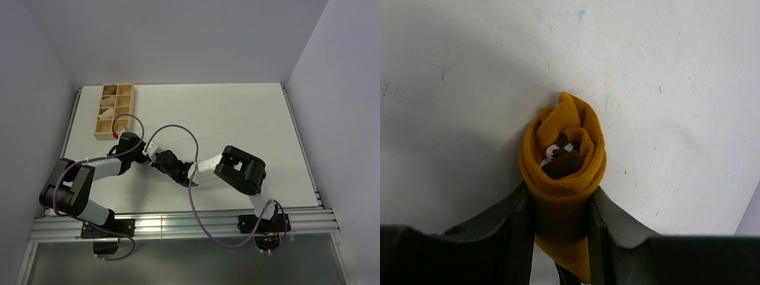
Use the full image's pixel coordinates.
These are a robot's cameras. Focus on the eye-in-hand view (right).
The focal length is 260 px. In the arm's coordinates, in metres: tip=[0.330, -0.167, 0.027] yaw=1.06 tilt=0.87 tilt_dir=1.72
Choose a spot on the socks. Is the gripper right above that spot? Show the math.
Socks: at (561, 167)
Spot straight below the gripper: (543, 173)
Offset right in the picture ≈ -0.006 m (as if seen from straight overhead; perspective puts the point's pixel right of the landing spot)
Offset up in the picture ≈ 0.014 m
Picture right, in the arm's axes = (cos(yaw), sin(yaw)) = (cos(1.06), sin(1.06)) = (0.489, 0.872)
Picture up, in the arm's axes = (-sin(yaw), cos(yaw)) = (-0.872, 0.489)
Move = offset right · picture right + offset up · picture up = -0.006 · (0.489, 0.872) + 0.014 · (-0.872, 0.489) = (-0.015, 0.002) m
New position = tip + move = (0.330, -0.167) + (-0.015, 0.002) = (0.315, -0.165) m
Distance to move = √((-0.015)² + 0.002²) = 0.015 m
Lined up (within 0.02 m)? 0.015 < 0.02, so yes
